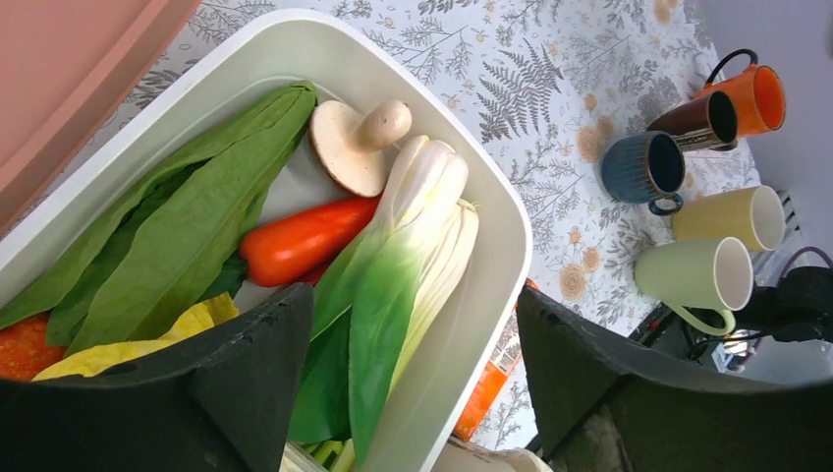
If you covered the right half of this photo with your hand, would most of the pink tray at pixel <82, 48> still be visible?
yes
The pink tray at pixel <82, 48> would end up on which side, right or left, if the picture were turned through 360°?
left
